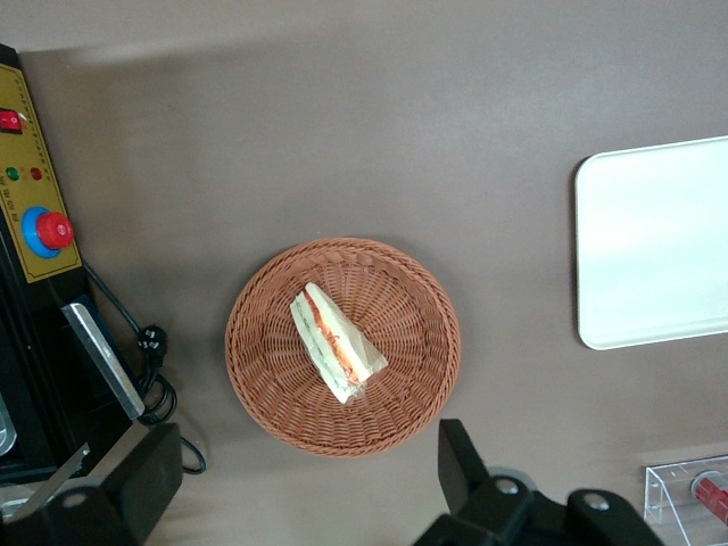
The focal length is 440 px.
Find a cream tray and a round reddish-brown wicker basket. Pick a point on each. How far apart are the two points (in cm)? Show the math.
Cream tray: at (653, 245), depth ≈ 58.2 cm
Round reddish-brown wicker basket: at (269, 386), depth ≈ 59.0 cm
Offset in the image plane ≈ 54.5 cm
Depth offset = 59.0 − 58.2 = 0.8 cm
Distance = √(offset in the image plane² + depth offset²) = √(54.5² + 0.8²) = 54.5 cm
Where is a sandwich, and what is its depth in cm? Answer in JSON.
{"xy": [334, 345], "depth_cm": 50.1}
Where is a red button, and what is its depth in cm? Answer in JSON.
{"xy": [58, 231], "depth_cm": 48.6}
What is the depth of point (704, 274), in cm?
59.4
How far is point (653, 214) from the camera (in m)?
0.572
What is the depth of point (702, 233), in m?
0.581
